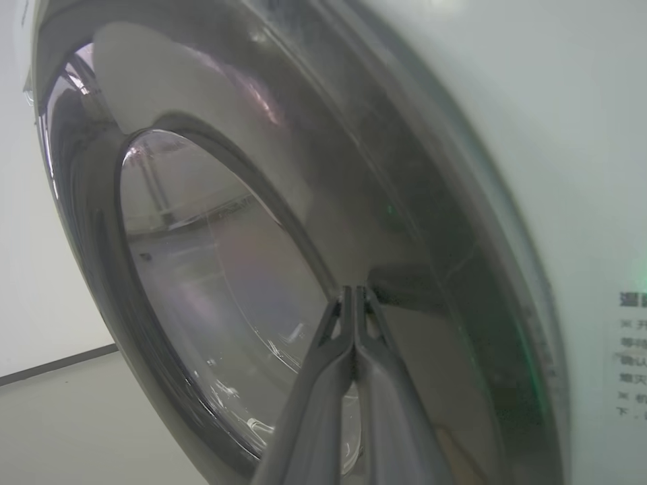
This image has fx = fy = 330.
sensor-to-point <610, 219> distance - 9cm
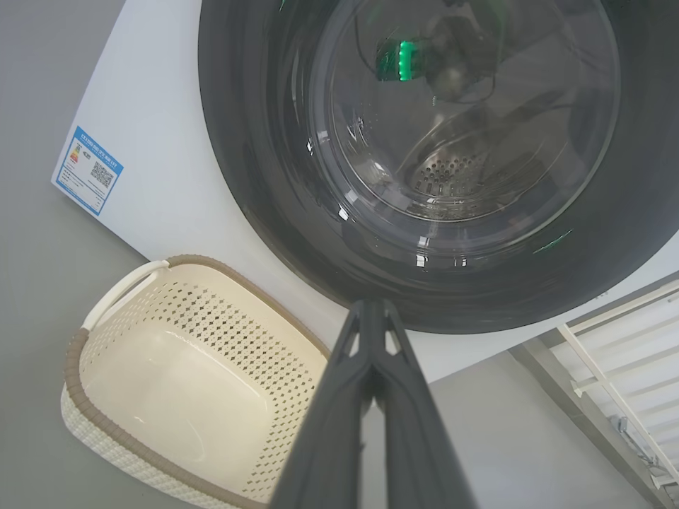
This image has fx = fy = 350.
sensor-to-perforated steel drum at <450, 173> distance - 38cm
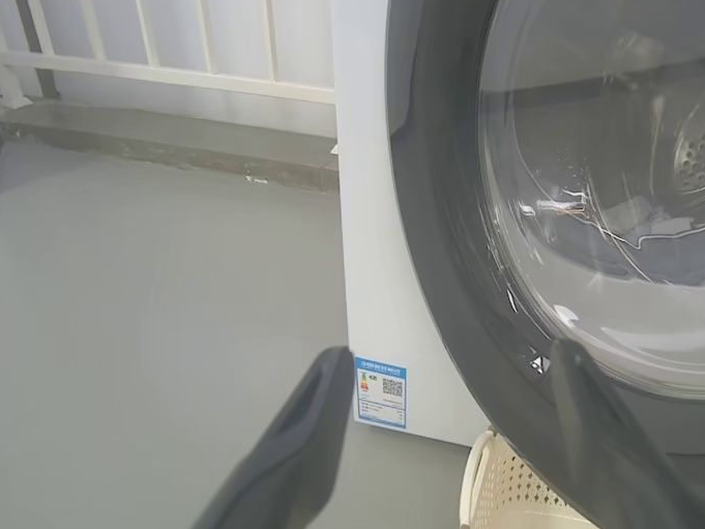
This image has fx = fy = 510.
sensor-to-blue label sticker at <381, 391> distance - 65cm
